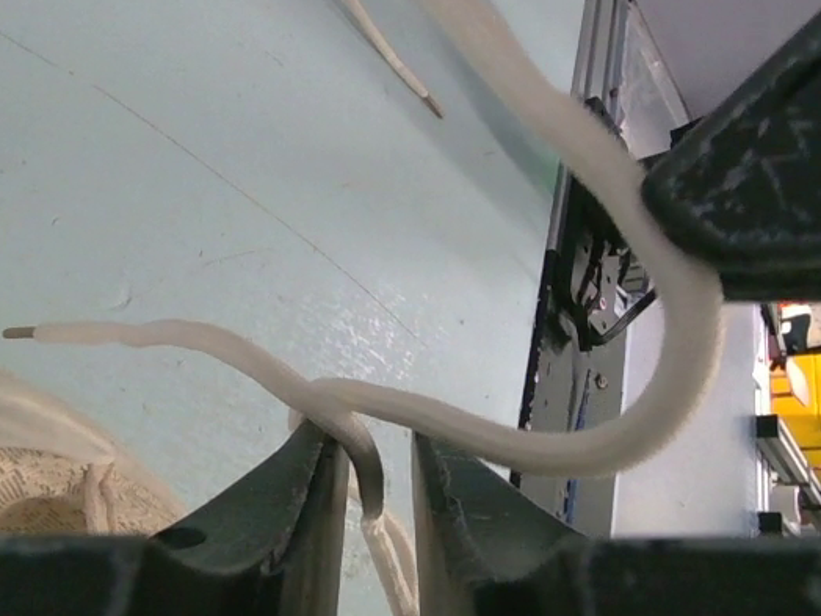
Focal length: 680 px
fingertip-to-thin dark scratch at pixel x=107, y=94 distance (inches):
6.2
